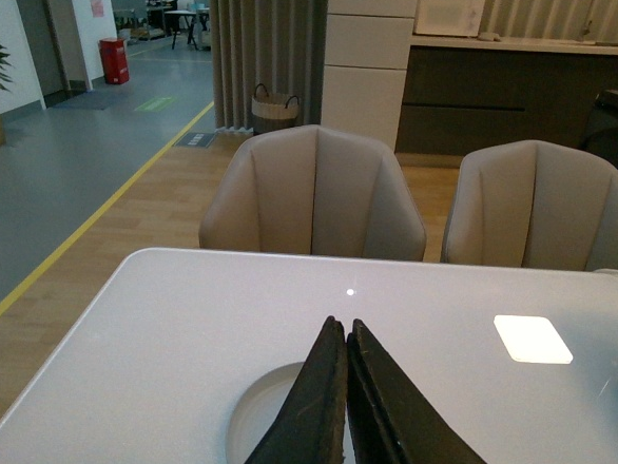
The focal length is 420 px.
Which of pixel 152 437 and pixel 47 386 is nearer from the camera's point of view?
pixel 152 437

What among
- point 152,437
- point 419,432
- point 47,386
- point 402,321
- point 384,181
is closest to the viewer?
point 419,432

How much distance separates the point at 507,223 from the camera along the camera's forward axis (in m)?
0.959

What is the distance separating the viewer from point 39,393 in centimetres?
50.6

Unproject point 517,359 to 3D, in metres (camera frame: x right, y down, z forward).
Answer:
(0.294, 0.180, 0.588)

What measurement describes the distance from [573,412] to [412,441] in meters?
0.576

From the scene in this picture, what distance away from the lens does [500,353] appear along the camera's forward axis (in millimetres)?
598

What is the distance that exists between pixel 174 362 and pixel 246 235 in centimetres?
40.4

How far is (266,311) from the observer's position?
2.173 feet

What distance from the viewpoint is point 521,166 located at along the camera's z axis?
37.51 inches

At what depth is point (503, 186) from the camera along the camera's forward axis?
94.1 centimetres

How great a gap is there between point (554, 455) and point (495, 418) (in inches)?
2.65

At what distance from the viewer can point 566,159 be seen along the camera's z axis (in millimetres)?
954

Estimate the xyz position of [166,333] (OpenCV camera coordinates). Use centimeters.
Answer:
(-21.0, 14.9, 61.0)

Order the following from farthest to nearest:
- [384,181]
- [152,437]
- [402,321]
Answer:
[384,181]
[402,321]
[152,437]

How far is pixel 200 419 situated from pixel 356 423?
45.5cm

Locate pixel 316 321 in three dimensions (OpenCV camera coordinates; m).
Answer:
(0.012, 0.138, 0.649)

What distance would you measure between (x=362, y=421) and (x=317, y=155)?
88.0cm

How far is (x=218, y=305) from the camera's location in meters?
0.672

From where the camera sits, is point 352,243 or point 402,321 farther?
point 352,243

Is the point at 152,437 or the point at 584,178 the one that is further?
the point at 584,178

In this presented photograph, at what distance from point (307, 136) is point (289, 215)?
0.588ft

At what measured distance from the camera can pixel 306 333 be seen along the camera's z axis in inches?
24.39
